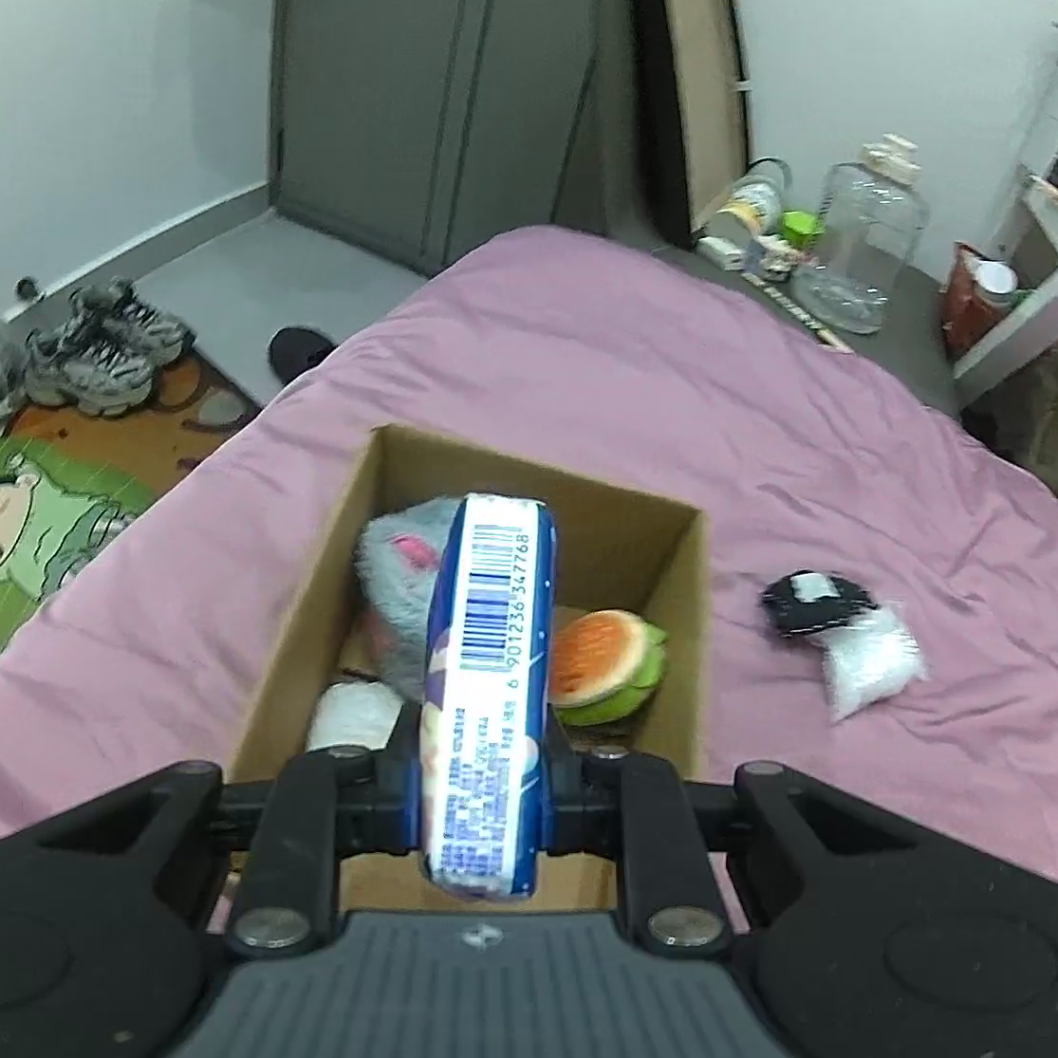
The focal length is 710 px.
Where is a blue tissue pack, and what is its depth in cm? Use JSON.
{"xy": [491, 668], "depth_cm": 11.6}
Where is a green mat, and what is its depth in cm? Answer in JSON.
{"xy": [4, 527], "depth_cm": 87.6}
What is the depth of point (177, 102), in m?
1.114
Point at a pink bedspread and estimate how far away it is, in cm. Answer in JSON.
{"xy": [677, 375], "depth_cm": 51.0}
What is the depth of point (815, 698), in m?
0.359
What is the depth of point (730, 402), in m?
0.501
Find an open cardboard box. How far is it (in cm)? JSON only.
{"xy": [677, 584], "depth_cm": 31.2}
